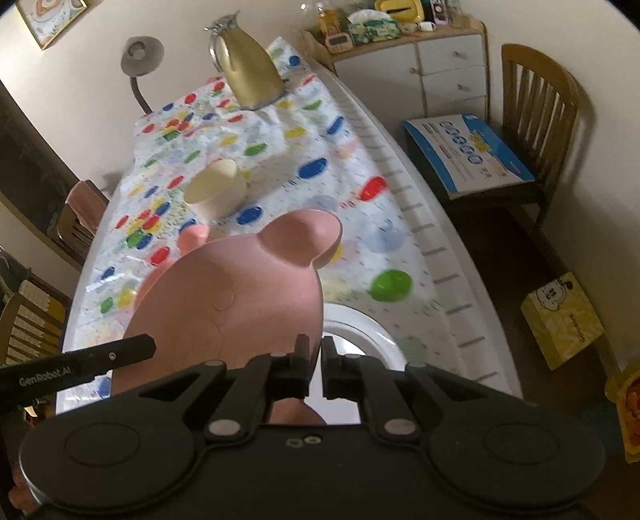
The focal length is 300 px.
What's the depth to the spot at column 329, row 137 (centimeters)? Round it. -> 52
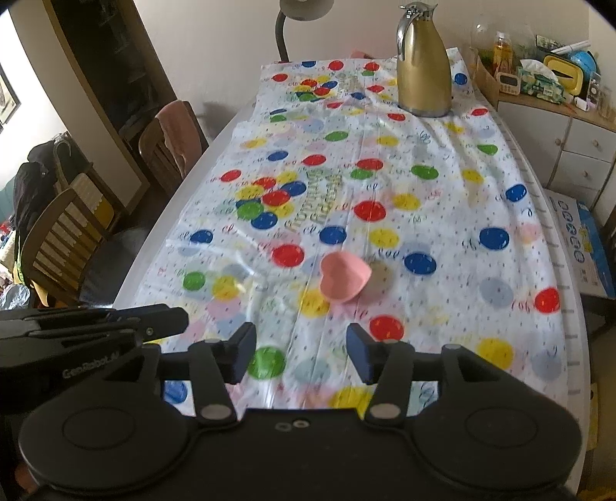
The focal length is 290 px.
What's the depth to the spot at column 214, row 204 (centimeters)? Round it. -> 55
